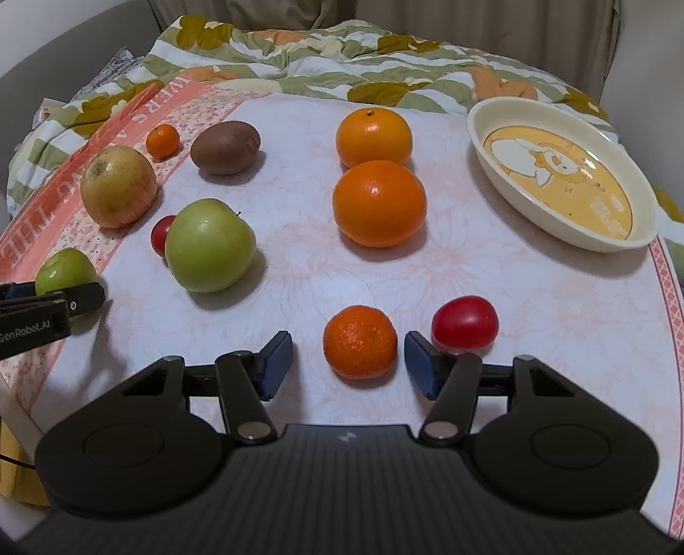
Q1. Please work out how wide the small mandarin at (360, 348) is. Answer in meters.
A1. 0.035

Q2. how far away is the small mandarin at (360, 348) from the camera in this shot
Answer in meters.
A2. 0.139

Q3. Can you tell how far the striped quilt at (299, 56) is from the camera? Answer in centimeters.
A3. 80.1

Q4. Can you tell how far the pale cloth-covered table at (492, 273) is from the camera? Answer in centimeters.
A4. 18.8

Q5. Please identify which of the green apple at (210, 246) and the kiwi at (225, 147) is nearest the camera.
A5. green apple

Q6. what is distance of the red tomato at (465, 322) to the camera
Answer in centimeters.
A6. 14.8

